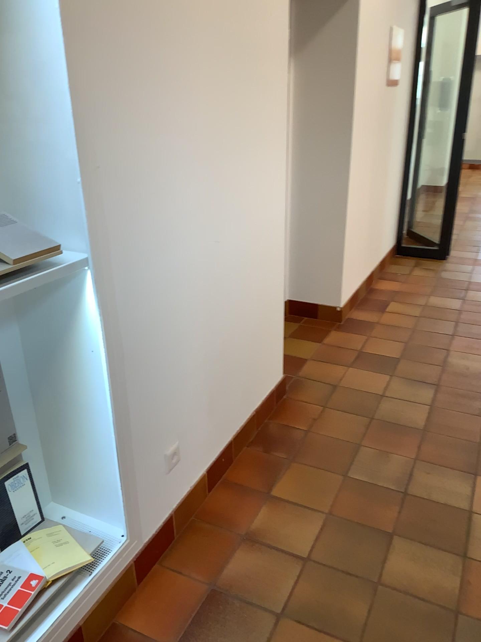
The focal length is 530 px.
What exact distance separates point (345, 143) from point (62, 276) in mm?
2516

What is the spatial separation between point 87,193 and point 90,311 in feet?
1.08

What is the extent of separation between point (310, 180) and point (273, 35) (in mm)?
1576

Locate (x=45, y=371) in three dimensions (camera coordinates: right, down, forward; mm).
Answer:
(-629, 185, 1726)

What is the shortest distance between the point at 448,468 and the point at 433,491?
0.59 feet

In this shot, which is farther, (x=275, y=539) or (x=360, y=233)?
(x=360, y=233)

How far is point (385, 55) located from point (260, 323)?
98.4 inches

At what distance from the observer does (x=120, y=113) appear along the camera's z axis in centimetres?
141

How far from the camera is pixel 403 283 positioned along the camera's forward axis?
185 inches

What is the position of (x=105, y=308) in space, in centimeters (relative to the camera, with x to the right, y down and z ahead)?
(-37, -1, 145)

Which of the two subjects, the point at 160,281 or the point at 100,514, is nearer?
the point at 160,281

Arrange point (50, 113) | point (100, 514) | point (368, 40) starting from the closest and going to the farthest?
point (50, 113) < point (100, 514) < point (368, 40)

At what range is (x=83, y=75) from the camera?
49.7 inches

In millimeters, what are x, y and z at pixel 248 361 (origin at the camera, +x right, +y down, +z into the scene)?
(39, 218, 2461)

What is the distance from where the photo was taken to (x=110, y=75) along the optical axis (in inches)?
53.0

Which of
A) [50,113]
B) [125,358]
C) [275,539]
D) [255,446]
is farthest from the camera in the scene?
[255,446]

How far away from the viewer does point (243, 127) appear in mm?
2066

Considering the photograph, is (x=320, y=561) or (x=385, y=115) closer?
(x=320, y=561)

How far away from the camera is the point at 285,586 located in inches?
70.7

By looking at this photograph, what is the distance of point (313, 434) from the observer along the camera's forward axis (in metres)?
2.60

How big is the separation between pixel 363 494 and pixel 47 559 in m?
1.25

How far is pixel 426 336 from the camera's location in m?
3.63

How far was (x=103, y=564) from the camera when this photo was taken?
1638 millimetres
